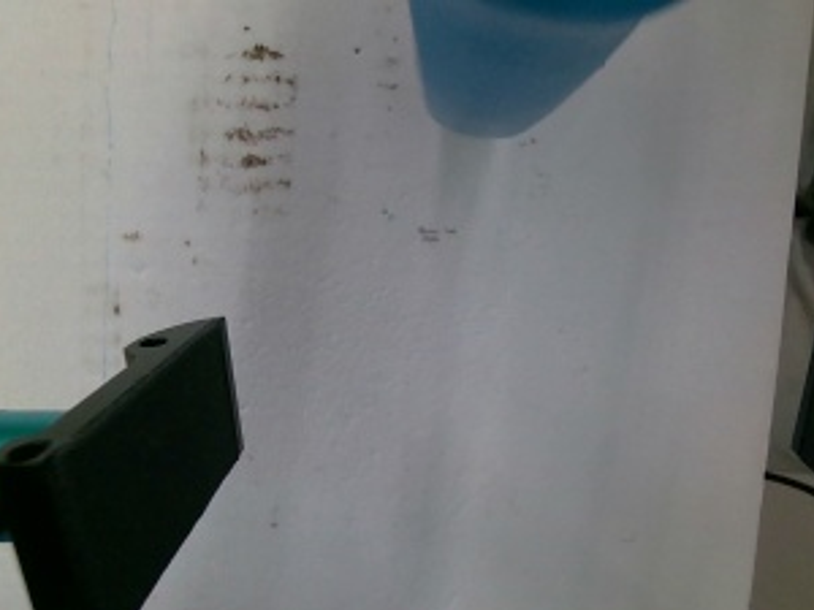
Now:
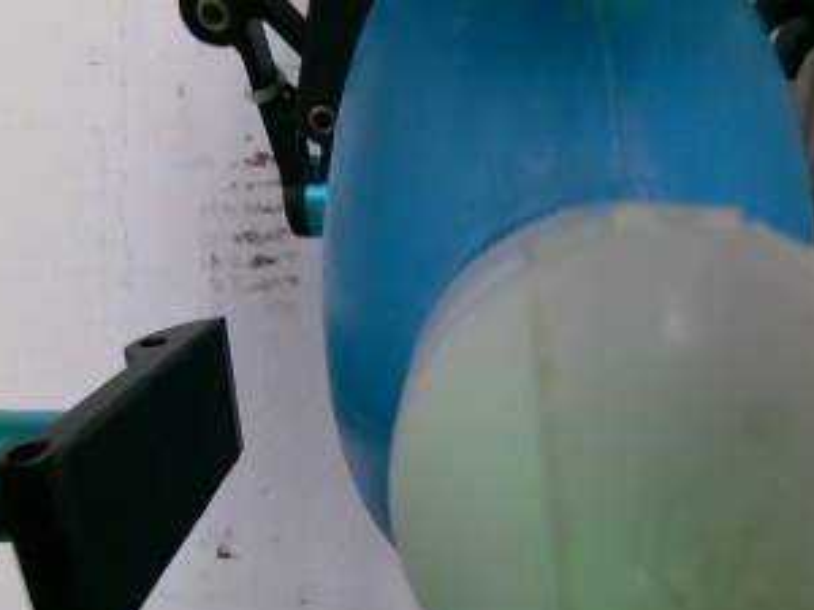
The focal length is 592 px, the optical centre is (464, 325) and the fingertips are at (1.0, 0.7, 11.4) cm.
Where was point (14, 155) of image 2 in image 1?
out of view
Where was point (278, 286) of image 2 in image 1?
[268, 188]
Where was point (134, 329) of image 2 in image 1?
[113, 225]
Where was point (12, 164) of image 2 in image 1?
out of view
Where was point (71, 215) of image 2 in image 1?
[53, 95]
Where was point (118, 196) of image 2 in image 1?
[103, 80]
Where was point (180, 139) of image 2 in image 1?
[174, 24]
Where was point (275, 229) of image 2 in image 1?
[269, 127]
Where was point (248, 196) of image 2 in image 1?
[242, 91]
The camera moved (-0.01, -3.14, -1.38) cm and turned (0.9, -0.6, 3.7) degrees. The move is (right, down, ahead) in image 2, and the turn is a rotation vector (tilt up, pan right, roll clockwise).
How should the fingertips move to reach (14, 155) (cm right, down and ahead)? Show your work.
Match in image 1: out of view, so can't triangulate
Estimated depth ≈ 26.1 cm
Right of the camera ≈ -20.1 cm
Down from the camera ≈ -7.6 cm
From the fingertips = (right, down, depth) - fingertips = (-20.1, -7.6, 26.1) - (1.0, 0.7, 11.4) = (-21.1, -8.3, 14.7) cm
Between the fingers? no
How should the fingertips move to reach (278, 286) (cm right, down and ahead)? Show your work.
Match in image 1: (268, 188)
Lens distortion: small
Without the rotation = (268, 188) rotated by (-0.9, 0.6, -3.7) degrees = (267, 211)
Shift in y = 211 - 286 = -75 px
Pixels from centre = 211 - 325 = -114 px
Depth = (focal length × move down - pixels from centre × move ahead) / shift = (592 × (-3.14) - (-114) × (-1.38)) / (-75) = (-1858.88 - 157.32) / (-75) = -2016.2 / (-75) = 26.9 cm
Right of the camera = (x - centre x) × depth / focal length = (278 - 464) × 26.9 / 592 = -8.5 cm
Down from the camera = (y - centre y) × depth / focal length = (286 - 325) × 26.9 / 592 = -1.8 cm
From the fingertips = (right, down, depth) - fingertips = (-8.5, -1.8, 26.9) - (1.0, 0.7, 11.4) = (-9.5, -2.5, 15.5) cm
Between the fingers? no
